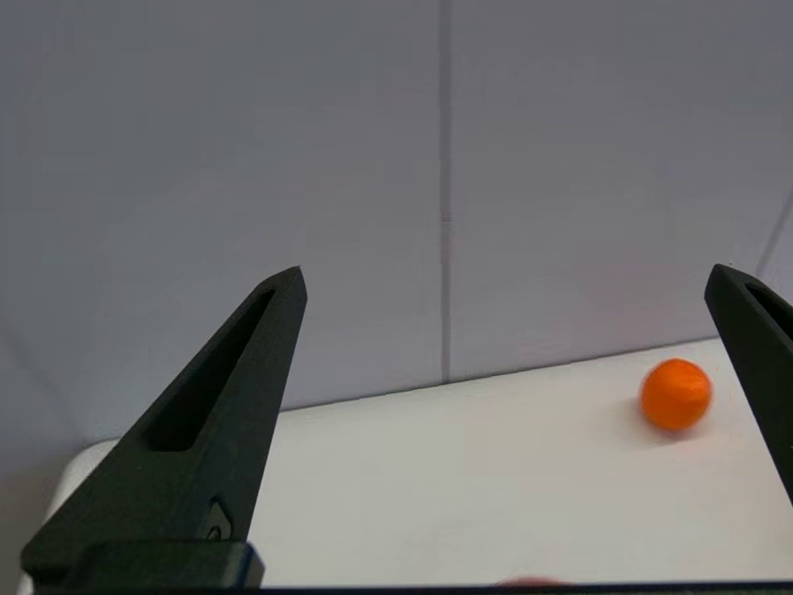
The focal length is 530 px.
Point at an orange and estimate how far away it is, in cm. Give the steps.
Position in the image: (676, 389)
Endpoints: (650, 420), (700, 369)
Size in the image = √((700 − 650)² + (420 − 369)²) = 71 px
Actual size ≈ 7.7 cm
Depth = focal length × actual size ÷ size in the image = 530 × 7.7 ÷ 71 = 57.5 cm
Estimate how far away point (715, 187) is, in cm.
54.9
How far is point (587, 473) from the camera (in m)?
0.561
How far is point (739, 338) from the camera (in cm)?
11.0
